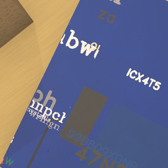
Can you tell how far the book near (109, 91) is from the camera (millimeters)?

162

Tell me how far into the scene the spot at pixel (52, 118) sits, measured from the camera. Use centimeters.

16.5

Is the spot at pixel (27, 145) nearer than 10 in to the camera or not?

yes

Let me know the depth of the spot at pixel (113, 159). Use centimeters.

16.4

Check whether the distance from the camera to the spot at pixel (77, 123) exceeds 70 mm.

yes

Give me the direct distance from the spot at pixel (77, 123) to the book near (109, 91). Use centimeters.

3.7

